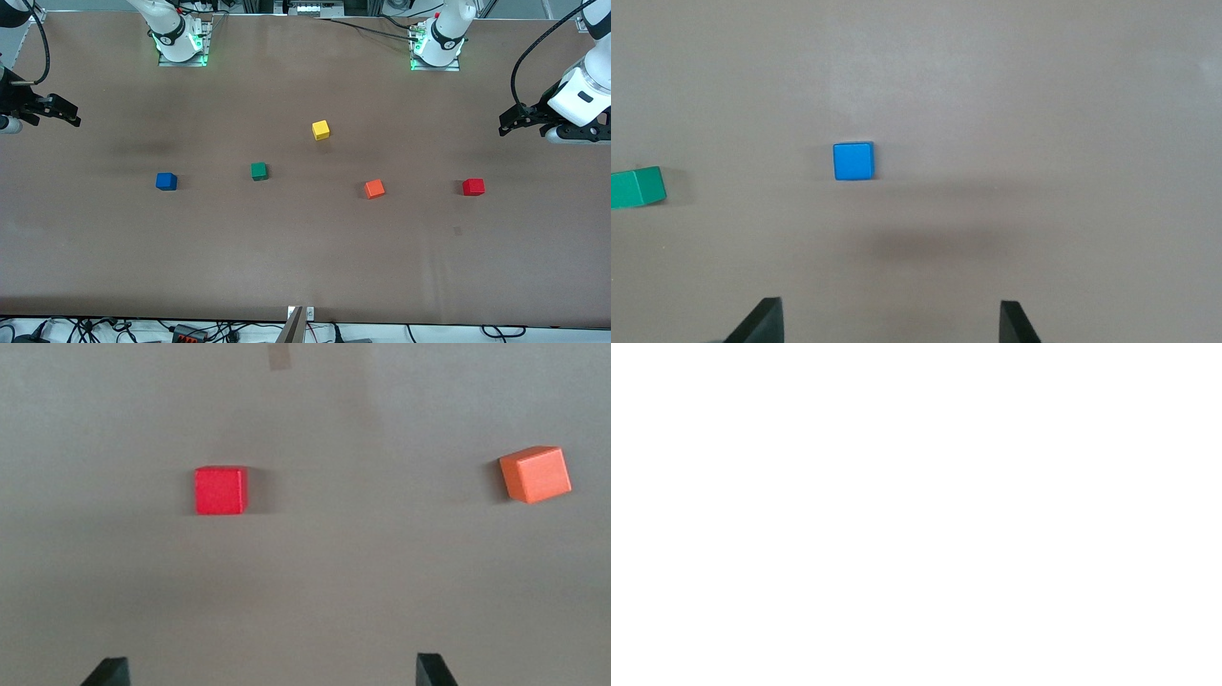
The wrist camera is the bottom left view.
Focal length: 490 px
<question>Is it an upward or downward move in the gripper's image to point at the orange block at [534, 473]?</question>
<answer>up</answer>
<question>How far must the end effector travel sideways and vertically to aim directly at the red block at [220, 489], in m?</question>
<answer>0.080 meters to the left, 0.024 meters up</answer>
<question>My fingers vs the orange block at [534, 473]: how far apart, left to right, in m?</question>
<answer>0.248 meters to the right</answer>
